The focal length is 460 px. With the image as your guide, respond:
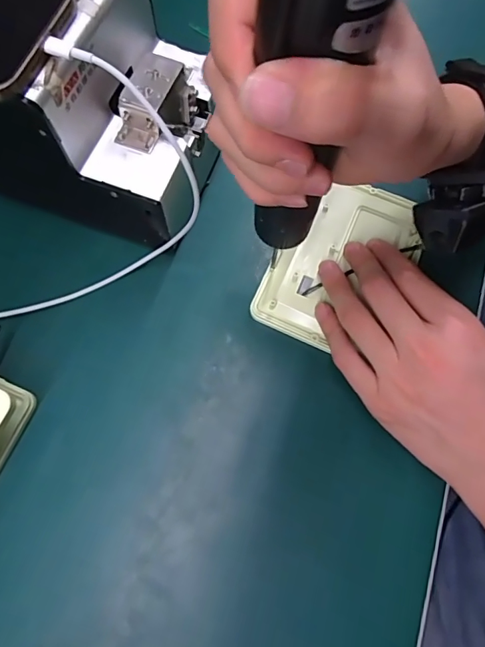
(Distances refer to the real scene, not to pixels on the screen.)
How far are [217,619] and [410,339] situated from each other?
18.9 cm

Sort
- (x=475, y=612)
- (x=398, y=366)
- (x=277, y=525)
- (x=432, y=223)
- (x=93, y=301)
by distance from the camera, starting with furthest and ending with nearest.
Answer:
1. (x=475, y=612)
2. (x=93, y=301)
3. (x=277, y=525)
4. (x=398, y=366)
5. (x=432, y=223)

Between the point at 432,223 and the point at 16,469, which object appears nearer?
the point at 432,223

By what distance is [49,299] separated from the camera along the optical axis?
336 mm

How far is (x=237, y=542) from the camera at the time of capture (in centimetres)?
30.1

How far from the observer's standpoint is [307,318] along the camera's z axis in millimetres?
323

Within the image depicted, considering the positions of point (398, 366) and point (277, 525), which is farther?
point (277, 525)

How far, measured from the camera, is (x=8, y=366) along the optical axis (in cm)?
32.3

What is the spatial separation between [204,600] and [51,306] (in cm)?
20.7

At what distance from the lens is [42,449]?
31.3cm

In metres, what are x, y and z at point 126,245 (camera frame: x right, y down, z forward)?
(-0.088, -0.062, 0.346)

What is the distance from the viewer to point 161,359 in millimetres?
330

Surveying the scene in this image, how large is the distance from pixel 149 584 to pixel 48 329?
170 mm

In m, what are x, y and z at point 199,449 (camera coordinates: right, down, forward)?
(-0.027, 0.077, 0.316)

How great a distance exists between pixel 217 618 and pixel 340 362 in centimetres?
15.7

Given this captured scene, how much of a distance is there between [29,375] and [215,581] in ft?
0.566

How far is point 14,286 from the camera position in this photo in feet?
1.114

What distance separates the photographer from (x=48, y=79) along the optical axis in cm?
21.7

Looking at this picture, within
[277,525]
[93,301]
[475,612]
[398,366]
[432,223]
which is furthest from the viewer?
[475,612]

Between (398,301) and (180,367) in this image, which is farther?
(180,367)

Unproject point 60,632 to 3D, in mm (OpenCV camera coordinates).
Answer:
(-101, 167, 293)

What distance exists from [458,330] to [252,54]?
0.196 m

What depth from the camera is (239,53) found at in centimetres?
13.6
